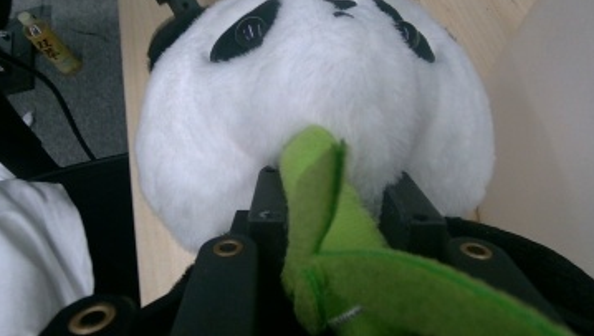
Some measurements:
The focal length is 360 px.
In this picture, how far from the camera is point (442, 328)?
5.4 centimetres
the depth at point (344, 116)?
8.5 centimetres
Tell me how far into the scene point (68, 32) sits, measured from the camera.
118.2 centimetres
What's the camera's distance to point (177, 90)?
10.6 centimetres
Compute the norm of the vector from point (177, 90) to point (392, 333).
8.6 centimetres
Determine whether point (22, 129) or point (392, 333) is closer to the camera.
Point (392, 333)
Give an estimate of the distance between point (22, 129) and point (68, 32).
95.0 centimetres
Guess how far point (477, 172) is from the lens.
11.4 centimetres
